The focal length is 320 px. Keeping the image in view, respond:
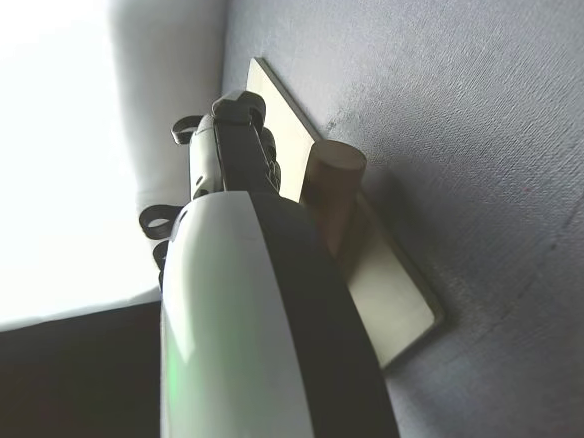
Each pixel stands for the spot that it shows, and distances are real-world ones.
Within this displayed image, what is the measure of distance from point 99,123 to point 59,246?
0.648 ft

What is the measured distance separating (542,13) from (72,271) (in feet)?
1.863

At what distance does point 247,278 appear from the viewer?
0.203 feet

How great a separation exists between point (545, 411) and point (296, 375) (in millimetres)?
102

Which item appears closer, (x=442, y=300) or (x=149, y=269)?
(x=442, y=300)

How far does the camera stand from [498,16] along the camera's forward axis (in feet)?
0.313

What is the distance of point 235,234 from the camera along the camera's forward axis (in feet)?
0.228

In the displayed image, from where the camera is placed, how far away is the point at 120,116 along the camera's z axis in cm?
34.4

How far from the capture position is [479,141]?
0.106 metres

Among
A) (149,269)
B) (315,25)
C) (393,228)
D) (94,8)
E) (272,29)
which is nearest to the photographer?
(393,228)

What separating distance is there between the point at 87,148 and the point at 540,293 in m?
0.415

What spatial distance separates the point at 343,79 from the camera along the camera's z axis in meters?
0.166

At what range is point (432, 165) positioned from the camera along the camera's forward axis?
0.124m

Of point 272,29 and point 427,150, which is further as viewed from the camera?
point 272,29

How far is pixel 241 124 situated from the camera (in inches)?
4.81

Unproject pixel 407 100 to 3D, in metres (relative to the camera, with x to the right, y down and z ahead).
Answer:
(0.048, -0.049, 0.132)

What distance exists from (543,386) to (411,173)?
91 millimetres

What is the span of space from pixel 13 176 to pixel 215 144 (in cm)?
37.0

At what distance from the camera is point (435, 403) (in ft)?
0.443

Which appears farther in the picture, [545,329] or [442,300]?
[442,300]

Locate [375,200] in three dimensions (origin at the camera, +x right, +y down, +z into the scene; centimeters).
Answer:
(4.2, -0.9, 15.6)

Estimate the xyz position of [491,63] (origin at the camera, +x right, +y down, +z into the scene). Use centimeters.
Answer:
(6.4, -5.0, 9.9)

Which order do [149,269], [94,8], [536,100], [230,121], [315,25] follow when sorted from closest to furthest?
[536,100] < [230,121] < [315,25] < [94,8] < [149,269]
